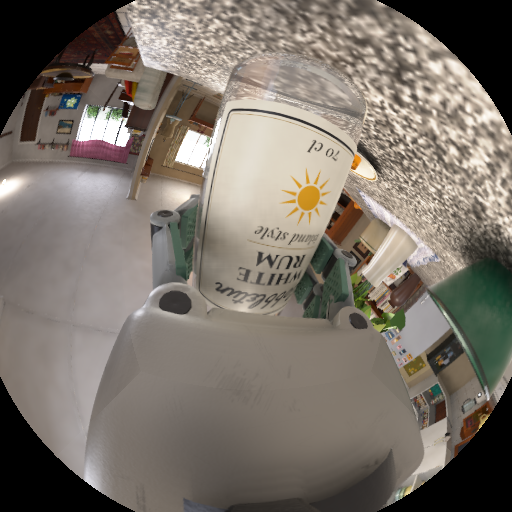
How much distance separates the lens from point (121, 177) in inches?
122.50

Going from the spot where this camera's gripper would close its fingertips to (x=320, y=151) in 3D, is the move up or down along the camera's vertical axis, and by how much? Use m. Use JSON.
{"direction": "up", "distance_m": 0.030}

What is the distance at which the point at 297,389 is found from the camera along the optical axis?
0.99 inches

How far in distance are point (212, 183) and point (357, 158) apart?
29.9 cm

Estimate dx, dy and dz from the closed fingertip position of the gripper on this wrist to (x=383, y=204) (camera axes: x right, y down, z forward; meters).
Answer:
(0.417, -0.157, 0.300)

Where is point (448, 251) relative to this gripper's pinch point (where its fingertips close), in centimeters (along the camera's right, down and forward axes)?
(44.2, 0.0, 7.9)

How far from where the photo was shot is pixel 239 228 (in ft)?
0.239

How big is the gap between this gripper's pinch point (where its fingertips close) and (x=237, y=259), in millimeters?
50

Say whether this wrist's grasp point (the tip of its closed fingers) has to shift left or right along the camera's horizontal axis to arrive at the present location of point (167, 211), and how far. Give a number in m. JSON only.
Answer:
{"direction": "left", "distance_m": 0.042}

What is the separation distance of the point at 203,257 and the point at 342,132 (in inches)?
3.62

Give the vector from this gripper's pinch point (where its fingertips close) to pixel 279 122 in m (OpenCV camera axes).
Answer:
(0.012, -0.038, -0.081)

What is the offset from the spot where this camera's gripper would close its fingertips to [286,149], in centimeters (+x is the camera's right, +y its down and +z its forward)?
(1.5, -2.9, -7.5)

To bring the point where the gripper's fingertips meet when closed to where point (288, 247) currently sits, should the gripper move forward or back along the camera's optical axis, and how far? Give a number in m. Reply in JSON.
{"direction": "back", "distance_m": 0.051}

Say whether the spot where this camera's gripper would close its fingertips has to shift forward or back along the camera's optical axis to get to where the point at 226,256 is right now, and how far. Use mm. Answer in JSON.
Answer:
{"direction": "back", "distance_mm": 47}

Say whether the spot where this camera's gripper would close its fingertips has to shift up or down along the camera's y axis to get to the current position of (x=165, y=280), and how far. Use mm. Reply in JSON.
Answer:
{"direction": "down", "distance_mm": 18}

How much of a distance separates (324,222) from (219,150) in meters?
0.061

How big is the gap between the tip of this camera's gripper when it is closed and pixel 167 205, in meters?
3.838

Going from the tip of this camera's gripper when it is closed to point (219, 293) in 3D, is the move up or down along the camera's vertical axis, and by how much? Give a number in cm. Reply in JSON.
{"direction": "down", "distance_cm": 3.2}

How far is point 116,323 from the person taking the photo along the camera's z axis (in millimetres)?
1150

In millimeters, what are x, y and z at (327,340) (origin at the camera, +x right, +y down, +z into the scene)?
(18, 21, 37)
